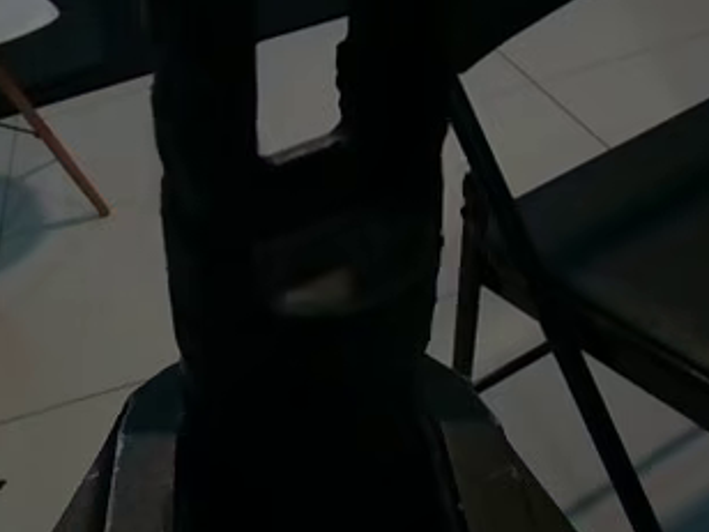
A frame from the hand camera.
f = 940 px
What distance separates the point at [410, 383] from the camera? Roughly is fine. The depth of the point at [410, 383] is 8 centimetres.
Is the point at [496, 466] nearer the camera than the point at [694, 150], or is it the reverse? Of the point at [496, 466] and the point at [694, 150], the camera is closer to the point at [496, 466].
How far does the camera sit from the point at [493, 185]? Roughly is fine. The z-distance from the camera to the point at [493, 185] is 69 centimetres.
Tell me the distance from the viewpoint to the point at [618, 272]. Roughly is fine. The distance from the camera to the point at [618, 272] is 77 centimetres.
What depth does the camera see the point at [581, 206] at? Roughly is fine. From where the picture was taken, the point at [581, 206] is about 85 centimetres away.
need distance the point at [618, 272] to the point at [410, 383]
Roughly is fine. The distance separating the point at [618, 272] and the point at [410, 383] is roughly 72 centimetres.
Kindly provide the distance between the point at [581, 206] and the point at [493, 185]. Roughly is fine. Measured in 3D, the distance from the point at [581, 206] to the point at [493, 185] is 19 centimetres.
